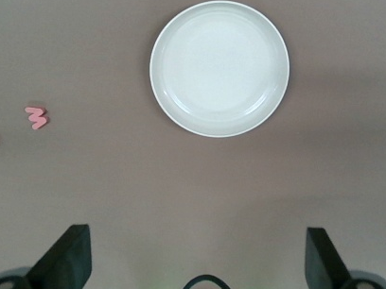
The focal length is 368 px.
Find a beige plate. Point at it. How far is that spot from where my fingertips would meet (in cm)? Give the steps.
Where the fingertips would meet: pixel (201, 235), depth ~ 16.4 cm
Beige plate: pixel (221, 69), depth ~ 54.0 cm
Forward = object depth - fingertip depth = 54.0 - 16.4 = 37.6 cm
Right of the fingertips ~ 0.4 cm
Down from the fingertips ~ -10.9 cm
Total distance = sqrt(forward**2 + right**2 + down**2) = sqrt(37.6**2 + 0.4**2 + (-10.9)**2) = 39.2 cm
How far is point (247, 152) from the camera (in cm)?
58.8
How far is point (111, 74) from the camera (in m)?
0.536
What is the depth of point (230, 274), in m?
0.661
